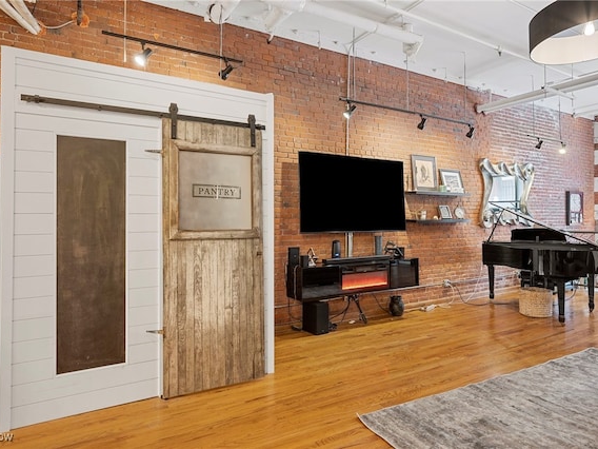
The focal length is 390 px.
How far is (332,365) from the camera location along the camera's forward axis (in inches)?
148

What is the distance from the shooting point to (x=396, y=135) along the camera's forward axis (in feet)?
19.9

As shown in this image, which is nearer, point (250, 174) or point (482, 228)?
point (250, 174)

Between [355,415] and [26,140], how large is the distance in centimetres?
295

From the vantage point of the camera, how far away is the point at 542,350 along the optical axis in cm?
417

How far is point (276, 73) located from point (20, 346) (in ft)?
13.0

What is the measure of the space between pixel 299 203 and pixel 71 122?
281 cm

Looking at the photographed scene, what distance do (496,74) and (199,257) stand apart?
603 centimetres

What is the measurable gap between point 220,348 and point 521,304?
4625mm

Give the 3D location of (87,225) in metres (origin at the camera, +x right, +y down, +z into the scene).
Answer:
(-1.54, 0.00, 2.83)

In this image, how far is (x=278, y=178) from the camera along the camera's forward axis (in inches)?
196

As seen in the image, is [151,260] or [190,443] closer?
[190,443]

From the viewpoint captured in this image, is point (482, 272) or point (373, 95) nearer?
point (373, 95)

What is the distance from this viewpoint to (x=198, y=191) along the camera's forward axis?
126 inches

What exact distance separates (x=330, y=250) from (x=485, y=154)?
12.9ft

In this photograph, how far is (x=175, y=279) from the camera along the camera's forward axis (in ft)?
10.1

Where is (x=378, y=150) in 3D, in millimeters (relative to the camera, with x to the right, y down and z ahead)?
(1179, -1104, 5864)

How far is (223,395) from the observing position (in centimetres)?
309

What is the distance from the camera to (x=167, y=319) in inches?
120

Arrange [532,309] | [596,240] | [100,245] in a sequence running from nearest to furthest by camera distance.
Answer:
[100,245], [532,309], [596,240]

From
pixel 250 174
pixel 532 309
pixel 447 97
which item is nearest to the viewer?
pixel 250 174

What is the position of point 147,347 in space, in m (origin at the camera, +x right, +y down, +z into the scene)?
(-1.17, 0.95, 3.02)

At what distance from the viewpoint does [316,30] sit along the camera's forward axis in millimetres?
5021
